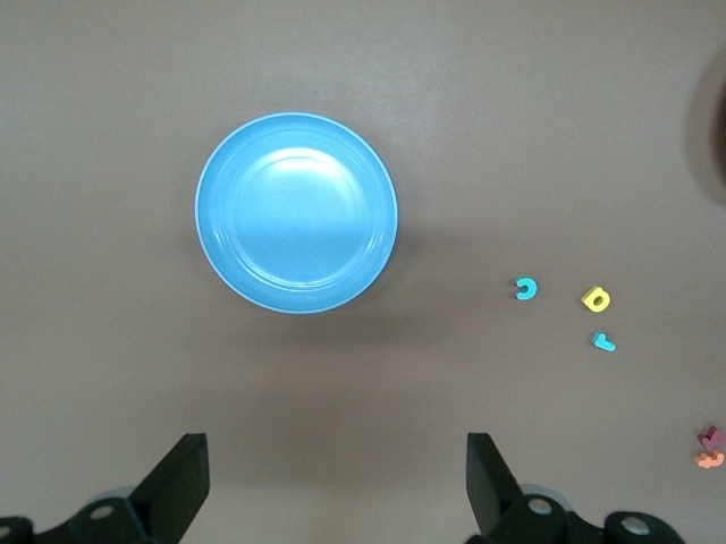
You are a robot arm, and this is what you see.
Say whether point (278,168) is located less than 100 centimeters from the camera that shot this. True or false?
True

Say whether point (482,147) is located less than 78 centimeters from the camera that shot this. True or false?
True

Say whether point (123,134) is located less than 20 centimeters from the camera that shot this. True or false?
False

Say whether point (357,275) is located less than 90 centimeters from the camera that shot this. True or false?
True

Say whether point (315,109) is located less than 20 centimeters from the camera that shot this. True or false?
False

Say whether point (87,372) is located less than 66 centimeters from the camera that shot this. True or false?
True

